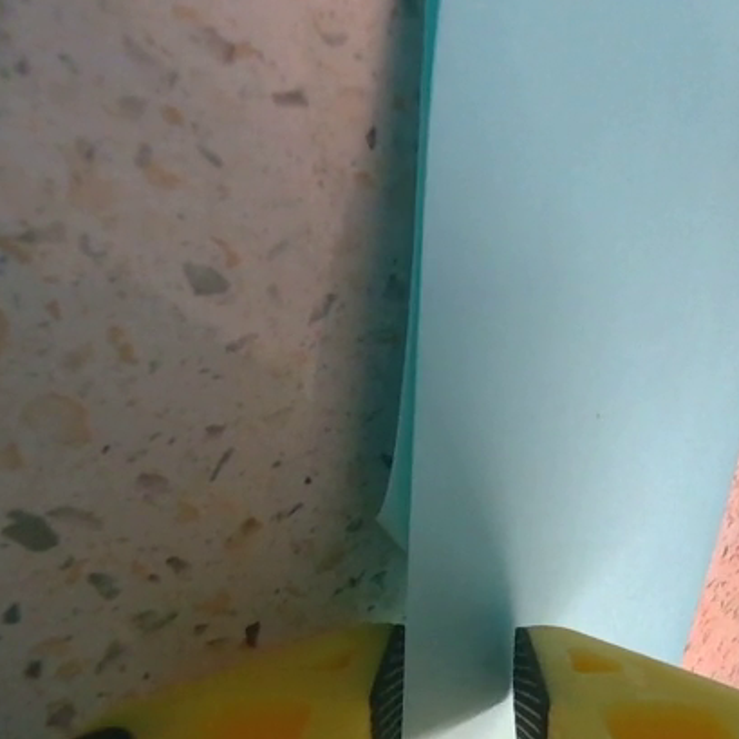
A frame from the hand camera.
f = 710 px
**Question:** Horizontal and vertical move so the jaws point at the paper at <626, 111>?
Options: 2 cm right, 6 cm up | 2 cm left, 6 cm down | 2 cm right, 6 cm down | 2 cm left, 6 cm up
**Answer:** 2 cm right, 6 cm up

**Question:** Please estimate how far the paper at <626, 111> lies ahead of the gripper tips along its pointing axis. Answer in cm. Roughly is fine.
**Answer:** 3 cm

